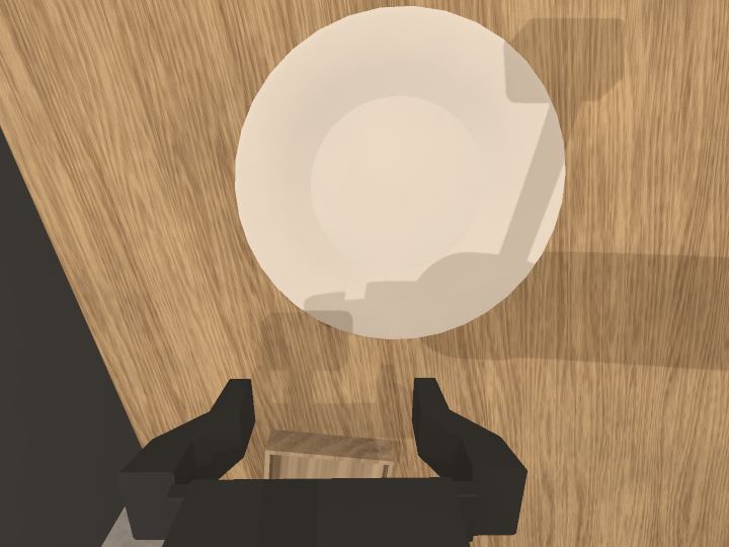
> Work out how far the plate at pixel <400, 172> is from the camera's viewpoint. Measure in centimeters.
24.9 centimeters
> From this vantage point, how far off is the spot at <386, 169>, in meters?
0.248 meters
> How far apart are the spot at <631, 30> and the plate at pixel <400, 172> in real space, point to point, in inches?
5.5 inches
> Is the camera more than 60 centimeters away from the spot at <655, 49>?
no
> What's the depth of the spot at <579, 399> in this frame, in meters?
0.312 meters
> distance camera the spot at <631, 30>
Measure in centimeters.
22.8 centimeters
